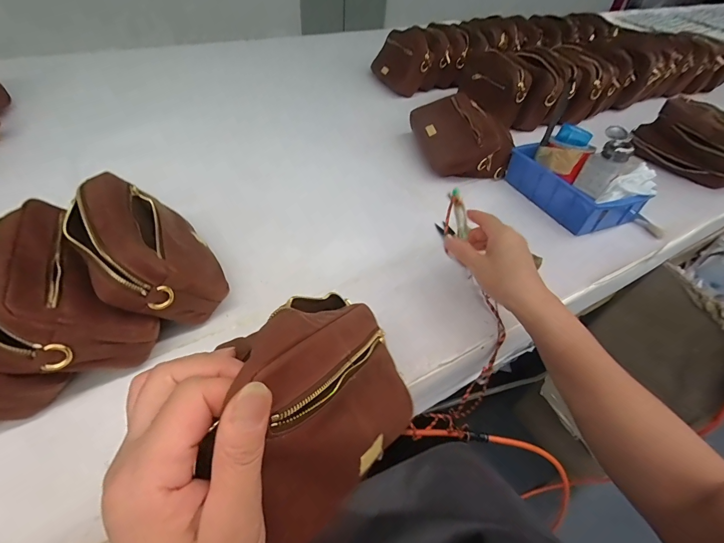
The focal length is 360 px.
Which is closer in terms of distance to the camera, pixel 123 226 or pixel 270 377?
pixel 270 377

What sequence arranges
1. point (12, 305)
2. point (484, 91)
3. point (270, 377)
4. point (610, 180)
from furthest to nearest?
point (484, 91) → point (610, 180) → point (12, 305) → point (270, 377)

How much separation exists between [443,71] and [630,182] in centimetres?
62.3

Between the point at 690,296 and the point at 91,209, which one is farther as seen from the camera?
the point at 690,296

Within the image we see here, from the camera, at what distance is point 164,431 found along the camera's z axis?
0.481 feet

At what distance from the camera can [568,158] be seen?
0.594m

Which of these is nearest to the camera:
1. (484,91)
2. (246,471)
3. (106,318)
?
(246,471)

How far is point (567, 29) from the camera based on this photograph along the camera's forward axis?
1.119m

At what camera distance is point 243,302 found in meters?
0.436

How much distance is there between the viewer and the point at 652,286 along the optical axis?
61.6cm

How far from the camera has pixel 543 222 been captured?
0.616 m

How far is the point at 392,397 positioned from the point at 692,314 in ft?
2.044

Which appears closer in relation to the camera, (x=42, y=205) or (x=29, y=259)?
(x=29, y=259)

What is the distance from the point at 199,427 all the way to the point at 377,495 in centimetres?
41.7

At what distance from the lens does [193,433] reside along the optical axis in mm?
150

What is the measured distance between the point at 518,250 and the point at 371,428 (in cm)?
23.9

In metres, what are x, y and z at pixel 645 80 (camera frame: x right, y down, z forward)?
(0.739, -0.497, 0.926)

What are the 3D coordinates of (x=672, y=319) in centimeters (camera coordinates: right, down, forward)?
(55.3, 8.5, 63.4)

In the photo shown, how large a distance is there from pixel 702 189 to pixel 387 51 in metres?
0.828

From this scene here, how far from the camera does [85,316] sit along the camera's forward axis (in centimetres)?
31.3

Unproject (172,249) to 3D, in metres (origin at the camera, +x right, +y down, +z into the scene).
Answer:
(-0.198, -0.023, 0.373)

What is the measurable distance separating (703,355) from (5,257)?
39.58 inches

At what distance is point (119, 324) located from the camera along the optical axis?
0.331m
